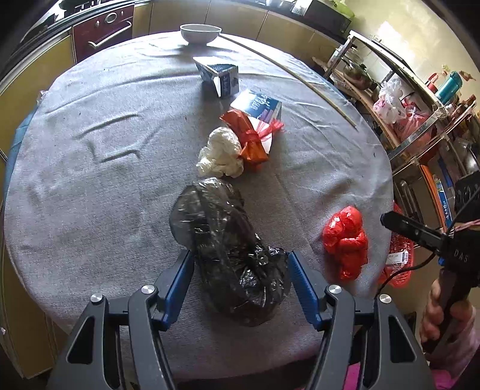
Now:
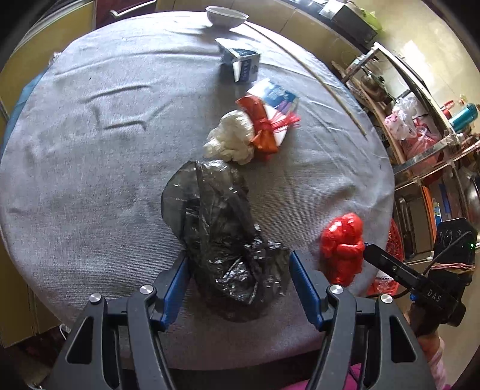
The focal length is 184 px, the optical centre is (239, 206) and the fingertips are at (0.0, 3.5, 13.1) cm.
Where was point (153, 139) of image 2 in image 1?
[148, 165]
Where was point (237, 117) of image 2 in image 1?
[223, 133]
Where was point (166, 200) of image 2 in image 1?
[175, 224]
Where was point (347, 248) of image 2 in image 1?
[349, 242]
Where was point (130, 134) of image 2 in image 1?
[125, 164]
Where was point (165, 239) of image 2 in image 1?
[171, 258]
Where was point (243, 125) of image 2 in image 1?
[229, 140]
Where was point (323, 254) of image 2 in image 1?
[327, 251]
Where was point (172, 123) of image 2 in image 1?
[164, 148]
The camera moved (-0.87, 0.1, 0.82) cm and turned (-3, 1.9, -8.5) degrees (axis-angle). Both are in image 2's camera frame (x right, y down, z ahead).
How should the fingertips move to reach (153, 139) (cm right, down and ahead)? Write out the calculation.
Match in image 1: (148, 165)
Lens distortion: too large to triangulate
Estimated depth ≈ 16.8 cm
Right of the camera ≈ -9.0 cm
Down from the camera ≈ -7.0 cm
From the fingertips = (right, down, depth) - fingertips = (-9.0, -7.0, 16.8) - (0.0, 3.5, 13.1) = (-9.0, -10.5, 3.7) cm
Would closing now pinch that exact spot? no
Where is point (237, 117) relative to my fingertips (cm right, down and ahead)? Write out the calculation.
Match in image 1: (223, 133)
Lens distortion: small
Corrected for the turn = (223, 133) rotated by (3, -1.9, 8.5) degrees = (228, 119)
Disparity in x = 228 - 237 = -9 px, too small to triangulate
Estimated depth ≈ 16.2 cm
Right of the camera ≈ -0.2 cm
Down from the camera ≈ -8.5 cm
From the fingertips = (right, down, depth) - fingertips = (-0.2, -8.5, 16.2) - (0.0, 3.5, 13.1) = (-0.2, -12.0, 3.1) cm
Would closing now pinch that exact spot? no
